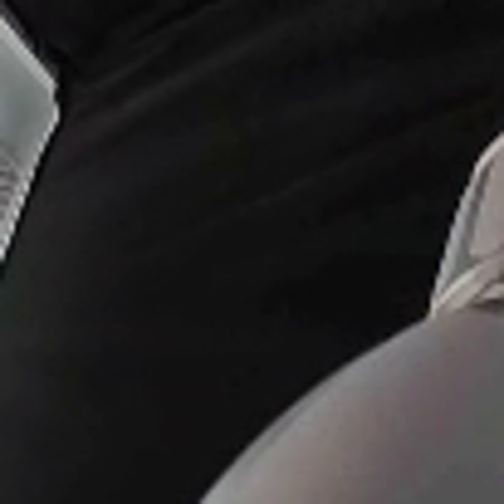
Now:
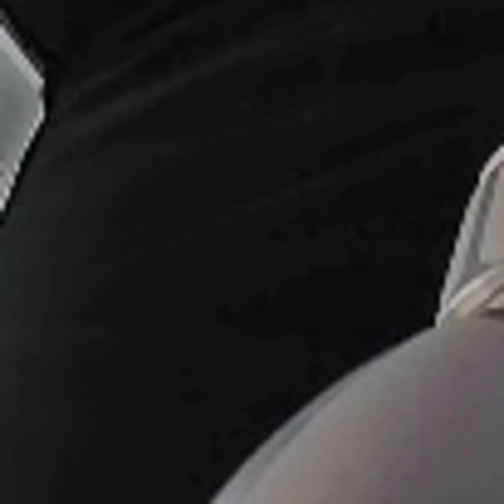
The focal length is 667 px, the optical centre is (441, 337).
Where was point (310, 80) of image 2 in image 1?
[326, 67]
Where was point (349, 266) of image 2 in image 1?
[371, 250]
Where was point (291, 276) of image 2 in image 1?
[312, 263]
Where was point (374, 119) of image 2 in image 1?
[391, 102]
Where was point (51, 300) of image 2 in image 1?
[71, 300]
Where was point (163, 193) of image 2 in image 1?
[181, 187]
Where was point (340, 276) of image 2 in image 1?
[362, 260]
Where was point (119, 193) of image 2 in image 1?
[137, 189]
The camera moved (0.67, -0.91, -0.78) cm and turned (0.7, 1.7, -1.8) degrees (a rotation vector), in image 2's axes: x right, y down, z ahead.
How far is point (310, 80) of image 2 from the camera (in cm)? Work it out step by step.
Same point in image 1: (326, 67)
Lens distortion: too large to triangulate
Depth ≈ 109.0 cm
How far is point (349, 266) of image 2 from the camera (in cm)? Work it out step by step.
Same point in image 1: (371, 250)
Lens distortion: too large to triangulate
Depth ≈ 87.6 cm
